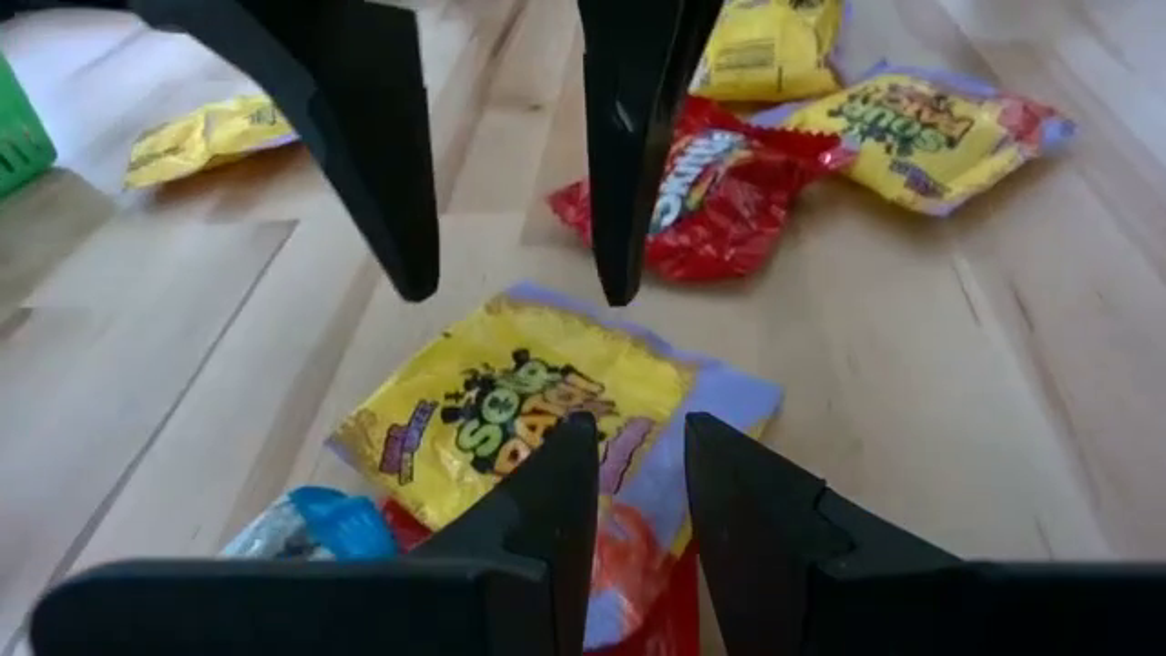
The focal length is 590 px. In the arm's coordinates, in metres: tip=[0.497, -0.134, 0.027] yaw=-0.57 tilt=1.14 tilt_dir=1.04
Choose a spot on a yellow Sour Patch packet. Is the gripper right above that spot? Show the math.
Yellow Sour Patch packet: at (241, 126)
Where the gripper would land: (643, 481)
Offset right in the picture ≈ -0.158 m
Offset up in the picture ≈ 0.172 m
Picture right, in the arm's axes = (cos(yaw), sin(yaw)) = (cos(-0.57), sin(-0.57)) = (0.842, -0.540)
Picture up, in the arm's axes = (-sin(yaw), cos(yaw)) = (0.540, 0.842)
Move = offset right × picture right + offset up × picture up = -0.158 × (0.842, -0.540) + 0.172 × (0.540, 0.842) = (-0.040, 0.230) m
New position = tip + move = (0.497, -0.134) + (-0.040, 0.230) = (0.457, 0.096) m
Length of the move = √((-0.040)² + 0.230²) = 0.233 m
Lined up (within 0.02 m)? 0.233 ≥ 0.02, so no
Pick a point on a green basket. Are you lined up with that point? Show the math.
Green basket: at (30, 144)
Where the gripper would land: (643, 481)
Offset right in the picture ≈ -0.259 m
Offset up in the picture ≈ 0.178 m
Picture right, in the arm's axes = (cos(yaw), sin(yaw)) = (cos(-0.57), sin(-0.57)) = (0.842, -0.540)
Picture up, in the arm's axes = (-sin(yaw), cos(yaw)) = (0.540, 0.842)
Move = offset right × picture right + offset up × picture up = -0.259 × (0.842, -0.540) + 0.178 × (0.540, 0.842) = (-0.122, 0.290) m
New position = tip + move = (0.497, -0.134) + (-0.122, 0.290) = (0.375, 0.156) m
Length of the move = √((-0.122)² + 0.290²) = 0.315 m
Lined up (within 0.02 m)? 0.315 ≥ 0.02, so no
